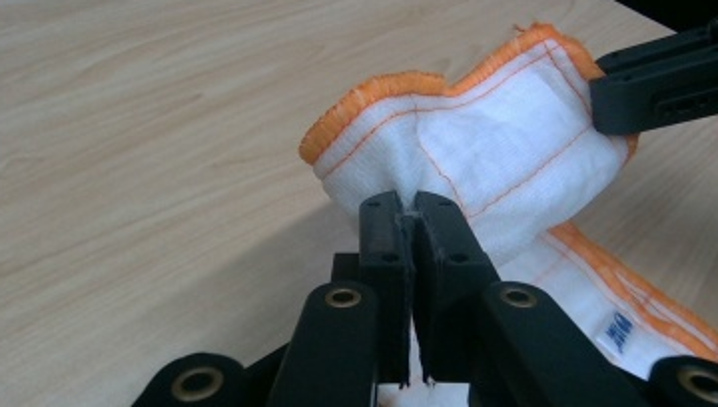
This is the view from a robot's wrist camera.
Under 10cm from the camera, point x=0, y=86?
No.
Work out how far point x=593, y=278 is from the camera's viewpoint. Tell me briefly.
About 20.7cm from the camera.
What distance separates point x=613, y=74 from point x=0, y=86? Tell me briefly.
It's about 32.2cm.
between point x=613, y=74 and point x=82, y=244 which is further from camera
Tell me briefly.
Point x=82, y=244, by depth.
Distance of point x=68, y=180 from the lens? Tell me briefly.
I'd say 22.2cm.
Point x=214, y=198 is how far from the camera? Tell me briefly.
About 22.4cm from the camera.
